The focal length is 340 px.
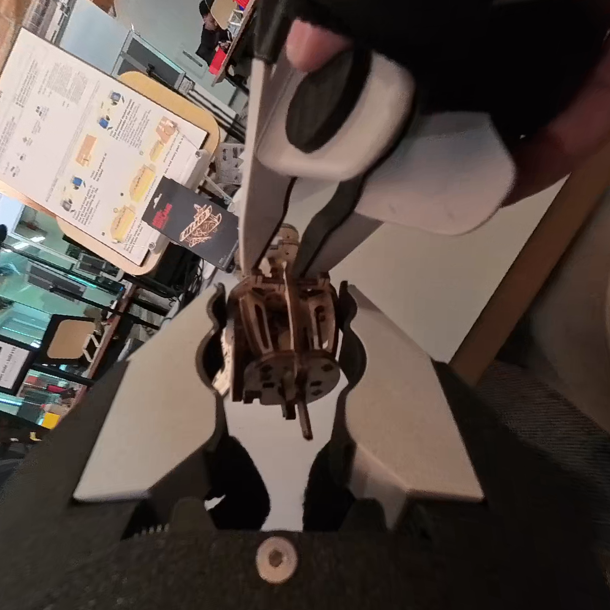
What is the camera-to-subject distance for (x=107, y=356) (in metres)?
2.52

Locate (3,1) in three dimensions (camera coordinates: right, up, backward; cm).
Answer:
(-367.5, 367.7, -409.1)

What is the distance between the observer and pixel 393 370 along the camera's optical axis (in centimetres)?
9.2

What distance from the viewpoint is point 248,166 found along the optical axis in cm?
10.8

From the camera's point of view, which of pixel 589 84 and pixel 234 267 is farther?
pixel 234 267

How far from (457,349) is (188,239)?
1.711 feet

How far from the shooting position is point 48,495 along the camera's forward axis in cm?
5.6

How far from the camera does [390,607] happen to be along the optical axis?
0.04 m

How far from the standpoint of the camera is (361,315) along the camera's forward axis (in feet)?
0.38

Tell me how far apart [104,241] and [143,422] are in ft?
2.34

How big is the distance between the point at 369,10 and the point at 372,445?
0.08m

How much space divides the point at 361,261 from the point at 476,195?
8.52 inches

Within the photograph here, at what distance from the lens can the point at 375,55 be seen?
7.3 centimetres

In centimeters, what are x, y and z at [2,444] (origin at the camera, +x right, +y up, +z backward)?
(-120.1, -55.3, -123.6)

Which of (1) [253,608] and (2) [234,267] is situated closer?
(1) [253,608]

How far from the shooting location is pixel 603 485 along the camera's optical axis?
0.62 m

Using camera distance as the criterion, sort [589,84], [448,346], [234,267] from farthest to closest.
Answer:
[234,267], [448,346], [589,84]

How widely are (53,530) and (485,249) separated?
0.23m

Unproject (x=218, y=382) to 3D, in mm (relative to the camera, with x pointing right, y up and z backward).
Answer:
(-118, -105, -444)

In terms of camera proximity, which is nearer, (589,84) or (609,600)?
(609,600)

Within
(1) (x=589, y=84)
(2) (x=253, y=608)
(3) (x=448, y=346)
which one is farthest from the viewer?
(3) (x=448, y=346)

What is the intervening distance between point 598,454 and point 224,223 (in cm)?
79.7

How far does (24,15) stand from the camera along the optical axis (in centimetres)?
428.2
